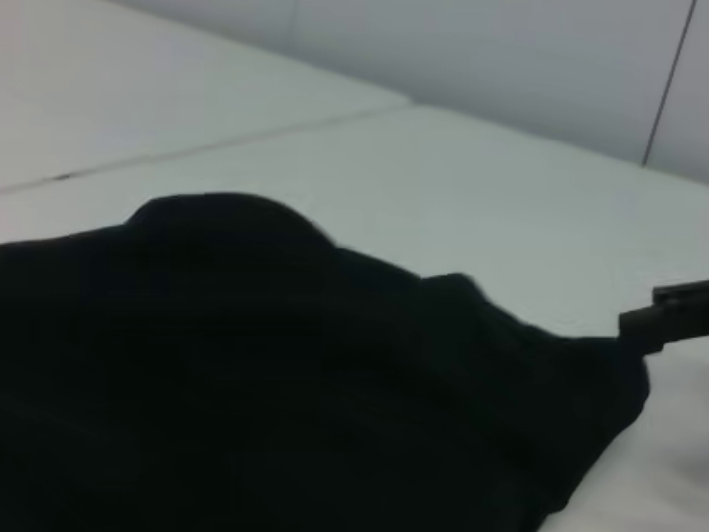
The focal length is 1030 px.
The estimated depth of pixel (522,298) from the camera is 0.528 meters.
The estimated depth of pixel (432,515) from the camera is 0.331 meters.
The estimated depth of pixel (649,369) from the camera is 0.475 meters.
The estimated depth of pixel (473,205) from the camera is 0.657 meters.
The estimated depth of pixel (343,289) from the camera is 0.461 meters.
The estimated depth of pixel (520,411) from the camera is 0.405 meters.
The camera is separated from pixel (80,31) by 0.911 meters.
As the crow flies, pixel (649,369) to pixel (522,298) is 0.077 meters.
